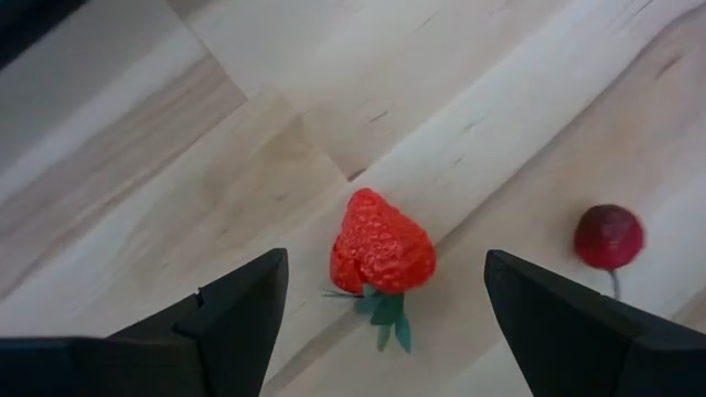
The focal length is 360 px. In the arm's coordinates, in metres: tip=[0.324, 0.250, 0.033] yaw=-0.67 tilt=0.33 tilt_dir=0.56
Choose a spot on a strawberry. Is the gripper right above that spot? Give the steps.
Strawberry: at (380, 243)
Where the gripper would land: (389, 264)
Error right in the picture ≈ -0.004 m
Error up in the picture ≈ 0.007 m
Picture right, in the arm's axes = (cos(yaw), sin(yaw)) = (cos(-0.67), sin(-0.67)) = (0.784, -0.621)
Picture up, in the arm's axes = (-sin(yaw), cos(yaw)) = (0.621, 0.784)
Move = error right · picture right + error up · picture up = -0.004 · (0.784, -0.621) + 0.007 · (0.621, 0.784) = (0.001, 0.008) m
New position = tip + move = (0.324, 0.250) + (0.001, 0.008) = (0.325, 0.258) m
Length of the move = √(0.001² + 0.008²) = 0.008 m
Lined up (within 0.02 m)? 0.008 < 0.02, so yes
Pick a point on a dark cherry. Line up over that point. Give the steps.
Dark cherry: at (607, 236)
Where the gripper would land: (389, 264)
Error right in the picture ≈ 0.082 m
Error up in the picture ≈ 0.005 m
Picture right, in the arm's axes = (cos(yaw), sin(yaw)) = (cos(-0.67), sin(-0.67)) = (0.784, -0.621)
Picture up, in the arm's axes = (-sin(yaw), cos(yaw)) = (0.621, 0.784)
Move = error right · picture right + error up · picture up = 0.082 · (0.784, -0.621) + 0.005 · (0.621, 0.784) = (0.067, -0.047) m
New position = tip + move = (0.324, 0.250) + (0.067, -0.047) = (0.391, 0.203) m
Length of the move = √(0.067² + (-0.047)²) = 0.082 m
Lined up before the move (within 0.02 m)? 0.082 ≥ 0.02, so no
